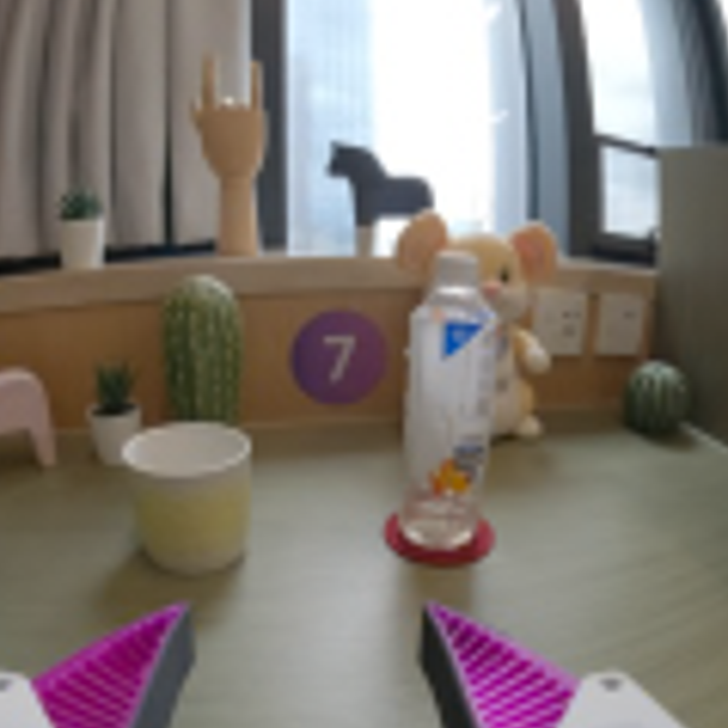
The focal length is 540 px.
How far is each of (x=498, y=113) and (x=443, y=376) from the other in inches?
46.15

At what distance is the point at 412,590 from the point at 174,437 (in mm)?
216

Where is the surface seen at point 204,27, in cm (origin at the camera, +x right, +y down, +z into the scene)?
(-26.6, -62.1, 80.2)

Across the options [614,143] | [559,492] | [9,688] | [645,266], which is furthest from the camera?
[645,266]

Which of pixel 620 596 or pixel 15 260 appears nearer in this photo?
pixel 620 596

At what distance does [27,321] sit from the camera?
0.556m

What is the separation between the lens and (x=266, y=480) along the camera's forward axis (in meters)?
0.506

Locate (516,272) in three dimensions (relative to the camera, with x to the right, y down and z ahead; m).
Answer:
(0.175, -0.105, 0.586)

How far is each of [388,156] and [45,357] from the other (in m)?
0.908

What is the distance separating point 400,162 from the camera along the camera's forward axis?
121.2cm

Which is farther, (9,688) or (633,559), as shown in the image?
(633,559)

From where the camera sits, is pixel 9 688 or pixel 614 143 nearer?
pixel 9 688

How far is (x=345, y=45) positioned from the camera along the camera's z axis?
1.103 m

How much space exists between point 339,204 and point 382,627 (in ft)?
3.370

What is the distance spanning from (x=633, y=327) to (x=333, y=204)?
0.719m

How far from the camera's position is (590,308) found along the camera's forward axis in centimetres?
70.8

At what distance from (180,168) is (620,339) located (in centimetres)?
75.0

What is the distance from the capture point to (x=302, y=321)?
2.067 feet

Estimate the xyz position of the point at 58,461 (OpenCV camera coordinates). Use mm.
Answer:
(-336, 105, 516)

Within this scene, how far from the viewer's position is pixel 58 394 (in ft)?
1.923

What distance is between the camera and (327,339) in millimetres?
642

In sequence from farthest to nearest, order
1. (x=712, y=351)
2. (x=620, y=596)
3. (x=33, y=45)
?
(x=33, y=45)
(x=712, y=351)
(x=620, y=596)

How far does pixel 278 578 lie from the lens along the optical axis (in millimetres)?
355
